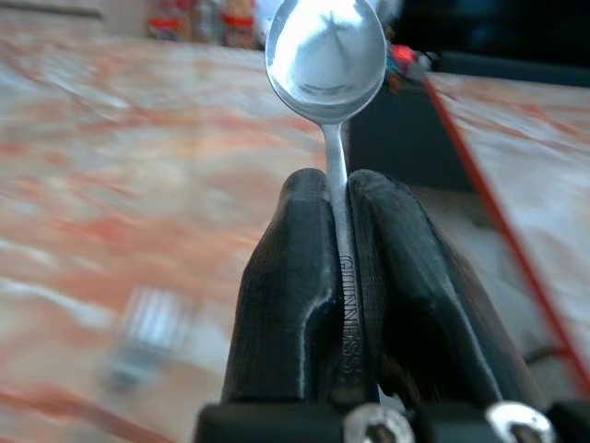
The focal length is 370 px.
Input: Tell me the distance from the viewpoint to the point at (107, 182). Answer in cm. Leave out the unit.
Output: 34.4
Input: How far into the scene is the point at (29, 245), counting from the camera (cm)? Leave out the unit.
Output: 26.1
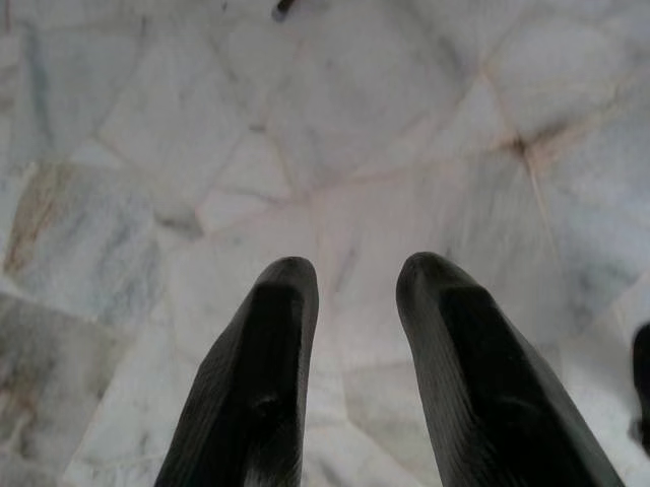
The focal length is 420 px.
Input: Tell me the distance from the viewpoint to the point at (561, 350). Answer in cm. Leave out the unit.
Output: 63.0
Input: How far into the scene is the point at (131, 112), counting from the camera (cm)? Leave out the unit.
Output: 89.9
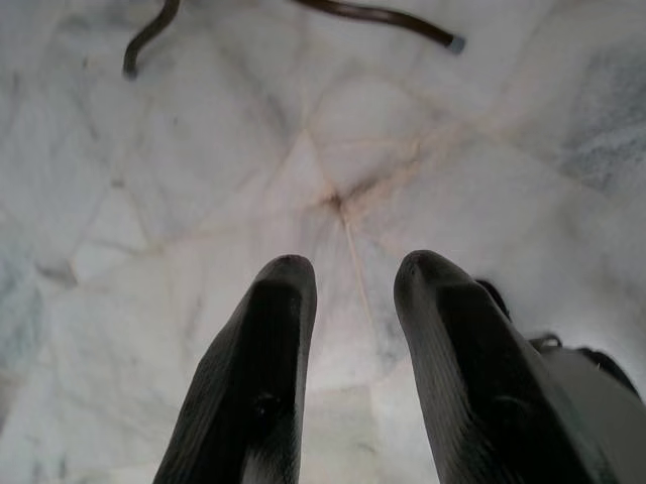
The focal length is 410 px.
Input: Tell me the distance from the viewpoint to the point at (140, 214). Answer in cm. Leave out the unit.
Output: 84.3
Input: How far into the scene is the point at (92, 399), counting from the camera (cm)? Leave out the unit.
Output: 85.5
